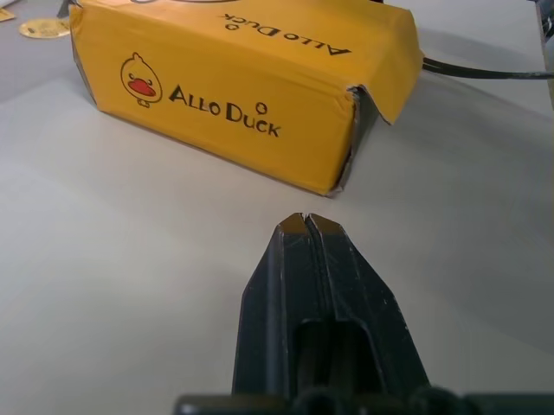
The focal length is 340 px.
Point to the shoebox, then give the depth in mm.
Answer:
(243, 86), 168 mm

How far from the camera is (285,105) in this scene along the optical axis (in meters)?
0.17

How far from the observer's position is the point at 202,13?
7.04 inches

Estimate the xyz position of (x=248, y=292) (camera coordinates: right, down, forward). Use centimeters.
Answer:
(-0.6, 1.7, 7.0)

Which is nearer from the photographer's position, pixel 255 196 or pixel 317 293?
pixel 317 293

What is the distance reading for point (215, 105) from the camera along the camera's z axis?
0.18m

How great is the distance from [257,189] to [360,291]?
0.13 m

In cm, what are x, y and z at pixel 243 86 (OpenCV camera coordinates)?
(-1.6, -6.1, 16.8)

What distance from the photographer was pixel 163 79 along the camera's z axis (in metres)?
0.18

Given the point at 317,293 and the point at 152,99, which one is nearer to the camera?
the point at 317,293

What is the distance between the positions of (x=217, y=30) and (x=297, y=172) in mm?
82

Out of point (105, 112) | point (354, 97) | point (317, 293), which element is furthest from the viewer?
point (105, 112)

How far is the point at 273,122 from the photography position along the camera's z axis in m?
0.17

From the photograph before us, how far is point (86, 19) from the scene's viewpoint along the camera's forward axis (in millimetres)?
180

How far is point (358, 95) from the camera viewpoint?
0.16 m

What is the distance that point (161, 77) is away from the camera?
18.3 centimetres

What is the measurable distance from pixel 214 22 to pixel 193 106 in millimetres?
44

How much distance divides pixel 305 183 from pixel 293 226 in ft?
0.35
